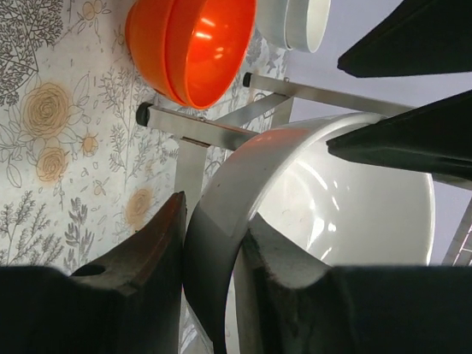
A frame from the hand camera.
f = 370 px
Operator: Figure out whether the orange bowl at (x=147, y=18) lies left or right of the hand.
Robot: left
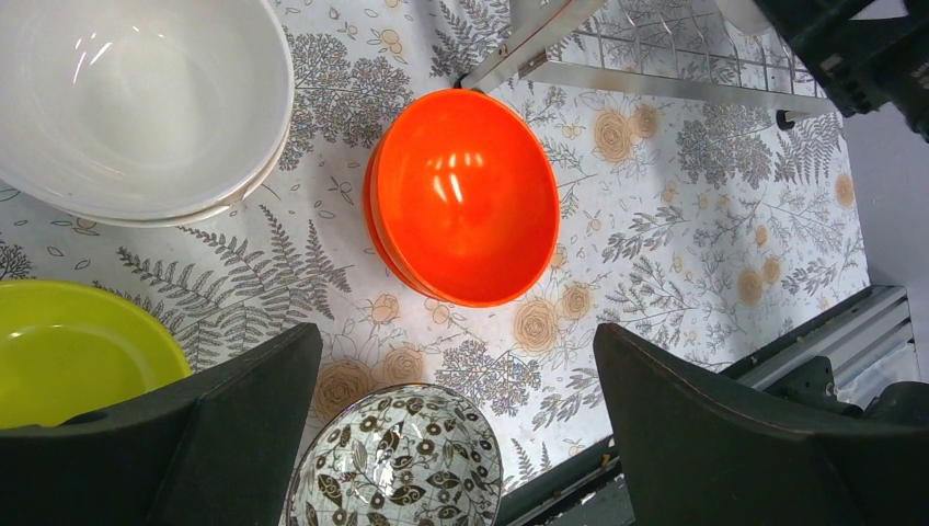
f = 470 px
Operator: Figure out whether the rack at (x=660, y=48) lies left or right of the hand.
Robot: right
